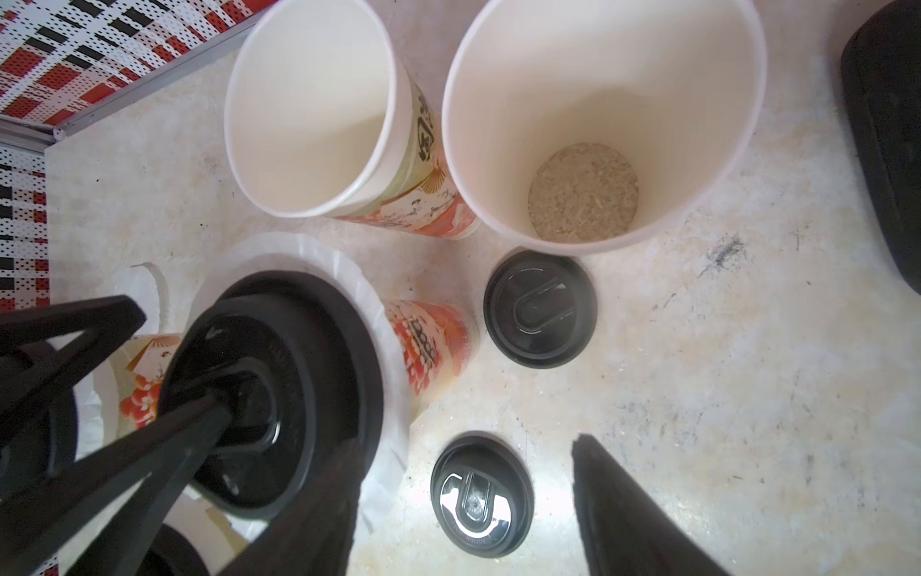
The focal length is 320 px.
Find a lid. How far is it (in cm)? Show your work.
Location: (538, 301)
Opposite edges: (484, 301), (595, 320)
Size in the image = √((595 - 484)² + (320 - 301)²) = 113 px
Actual size ≈ 8.5 cm
Depth = focal length · actual size / size in the image = 320 · 8.5 / 113 = 24.1 cm
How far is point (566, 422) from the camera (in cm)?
25.7
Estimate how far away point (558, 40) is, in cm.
12.0
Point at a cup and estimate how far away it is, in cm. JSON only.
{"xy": [331, 121], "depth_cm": 18.8}
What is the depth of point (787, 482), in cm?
21.1
